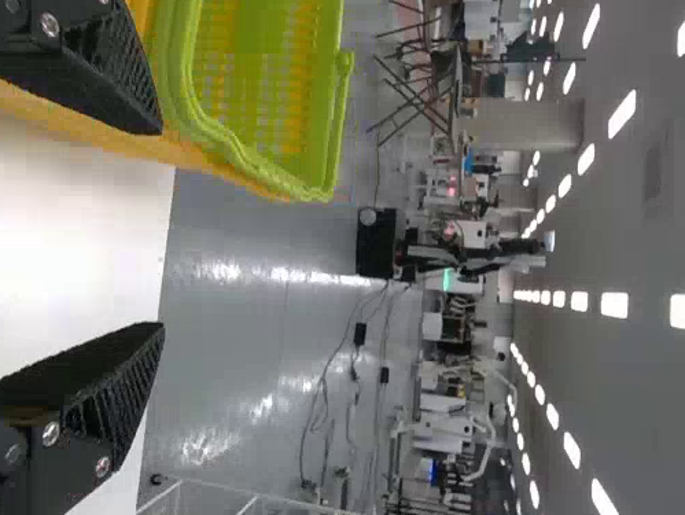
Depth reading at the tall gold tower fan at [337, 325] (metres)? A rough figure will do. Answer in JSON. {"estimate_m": null}
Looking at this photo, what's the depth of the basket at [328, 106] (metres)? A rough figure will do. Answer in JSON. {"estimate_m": 0.5}
